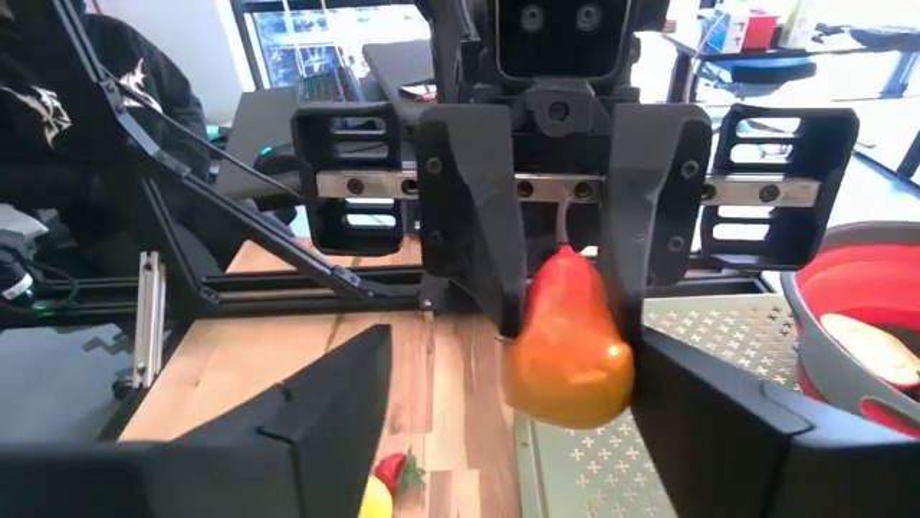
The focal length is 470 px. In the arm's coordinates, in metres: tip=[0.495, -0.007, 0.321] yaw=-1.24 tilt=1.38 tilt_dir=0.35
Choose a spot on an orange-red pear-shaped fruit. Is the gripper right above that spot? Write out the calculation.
Orange-red pear-shaped fruit: at (567, 346)
Going straight down, the gripper lands at: (514, 337)
Error right in the image ≈ 0.009 m
Error up in the image ≈ -0.017 m
Image right, in the arm's axes = (cos(yaw), sin(yaw)) = (cos(-1.24), sin(-1.24)) = (0.325, -0.946)
Image up, in the arm's axes = (-sin(yaw), cos(yaw)) = (0.946, 0.325)
Move = error right · image right + error up · image up = 0.009 · (0.325, -0.946) + (-0.017) · (0.946, 0.325) = (-0.013, -0.014) m
Goal = tip + move = (0.495, -0.007) + (-0.013, -0.014) = (0.482, -0.021) m
Distance to move = √((-0.013)² + (-0.014)²) = 0.019 m
Lined up (within 0.02 m)? 0.019 < 0.02, so yes
